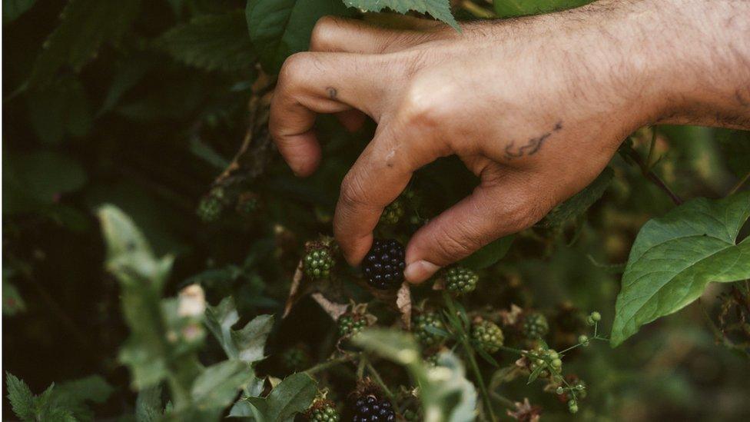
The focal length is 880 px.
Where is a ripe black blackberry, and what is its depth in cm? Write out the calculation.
Pixel: (384, 264)
Opposite edges: (380, 289), (389, 239)
Size in the image = sqrt((389 - 380)**2 + (289 - 239)**2) = 51 px
Physical size ~ 2.1 cm
Distance from the camera = focal length * physical size / size in the image = 880 * 2.1 / 51 = 36.2 cm
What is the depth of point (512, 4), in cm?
37.1
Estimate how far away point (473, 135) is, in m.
0.335
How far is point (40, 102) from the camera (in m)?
0.471
